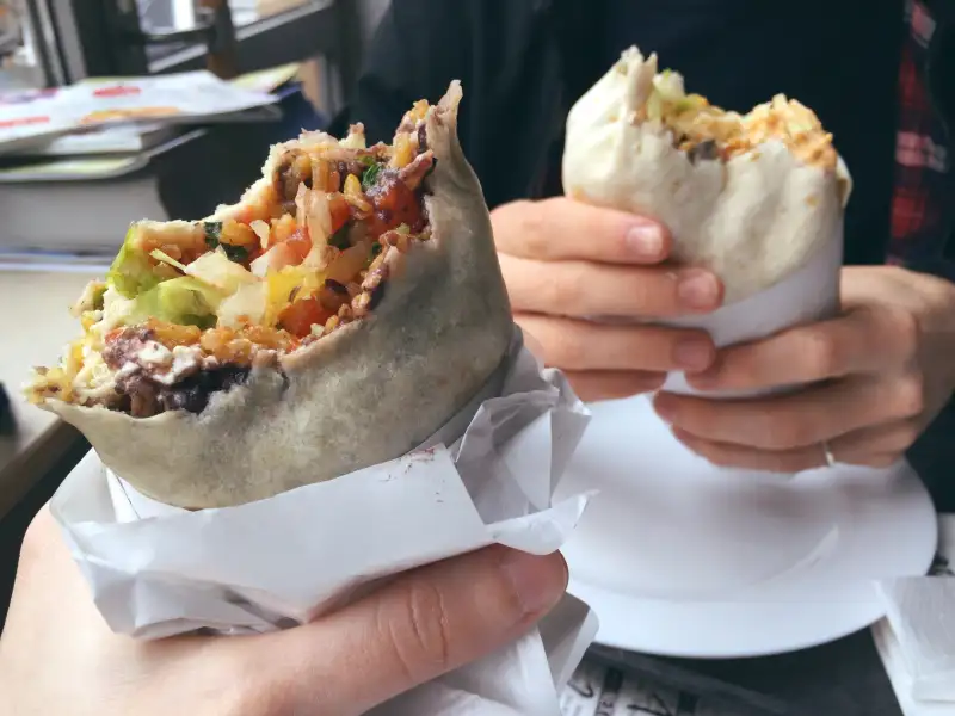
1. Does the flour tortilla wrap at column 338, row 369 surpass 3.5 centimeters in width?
Yes.
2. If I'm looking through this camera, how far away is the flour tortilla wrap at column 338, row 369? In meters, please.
Somewhere near 0.235 meters.
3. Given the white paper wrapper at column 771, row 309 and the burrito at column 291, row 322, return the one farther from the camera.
It's the white paper wrapper.
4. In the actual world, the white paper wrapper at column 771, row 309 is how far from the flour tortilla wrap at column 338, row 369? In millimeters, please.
I'd say 196 millimeters.
